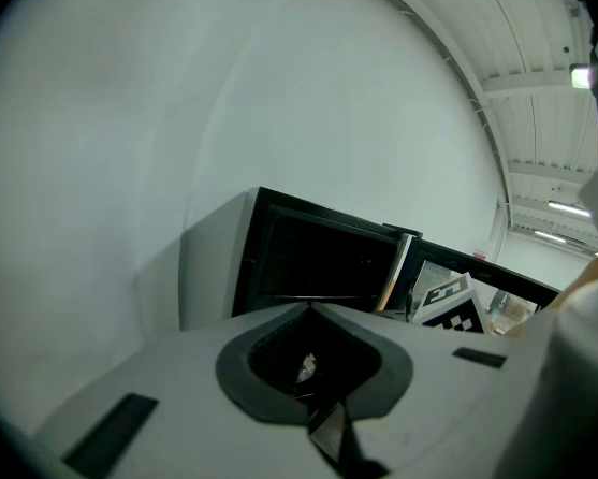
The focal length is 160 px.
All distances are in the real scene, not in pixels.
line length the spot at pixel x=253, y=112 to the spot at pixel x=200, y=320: 85.7 cm
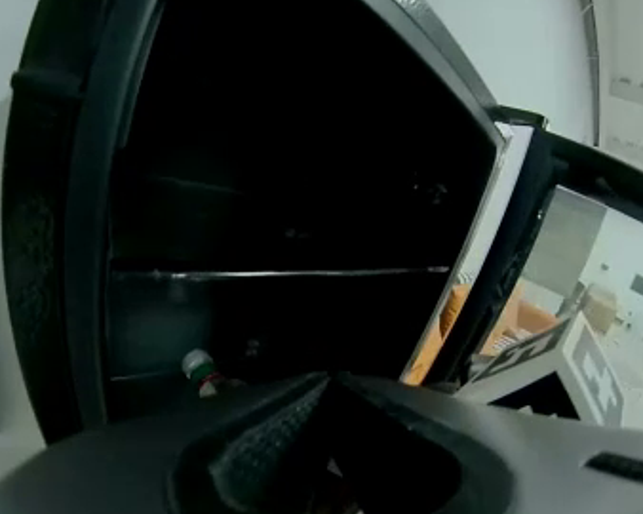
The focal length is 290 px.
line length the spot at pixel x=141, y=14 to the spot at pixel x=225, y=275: 11.0 cm
